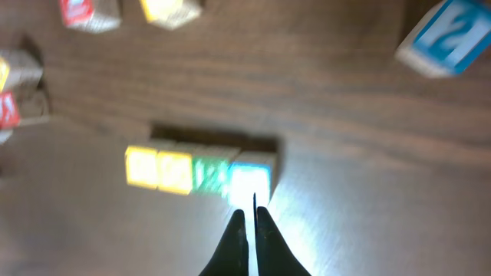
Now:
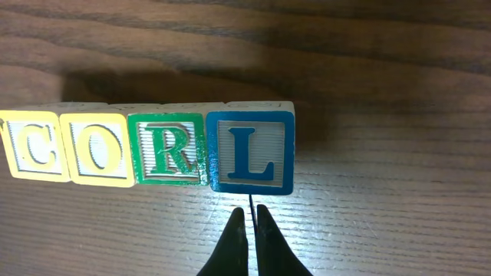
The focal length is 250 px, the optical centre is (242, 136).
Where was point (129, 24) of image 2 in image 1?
[191, 104]
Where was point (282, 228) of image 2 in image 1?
hidden
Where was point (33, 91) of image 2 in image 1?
[134, 133]
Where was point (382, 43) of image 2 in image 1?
[324, 129]
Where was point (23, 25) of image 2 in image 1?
[134, 98]
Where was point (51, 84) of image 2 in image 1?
[144, 130]
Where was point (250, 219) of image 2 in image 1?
[250, 218]
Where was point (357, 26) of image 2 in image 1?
[311, 119]
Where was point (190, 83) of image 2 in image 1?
[222, 138]
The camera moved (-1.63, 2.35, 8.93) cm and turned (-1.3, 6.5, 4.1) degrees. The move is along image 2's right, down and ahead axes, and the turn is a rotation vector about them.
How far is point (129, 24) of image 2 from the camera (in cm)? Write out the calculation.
Same point in image 1: (191, 104)
Lens distortion: small
Corrected for the turn = (191, 104) rotated by (1.3, -6.5, -4.1) degrees = (158, 102)
Disparity in y = 102 − 24 = 78 px
Pixels from centre = 102 − 136 = -34 px
Depth = (focal length × move down − pixels from centre × move ahead) ÷ disparity = (250 × 2.35 − (-34) × 8.93) ÷ 78 = (587.5 − (-303.62)) ÷ 78 = 891.12 ÷ 78 = 11.4 cm
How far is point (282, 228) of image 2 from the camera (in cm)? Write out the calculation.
Same point in image 1: hidden, so can't triangulate
Depth ≈ 12.3 cm
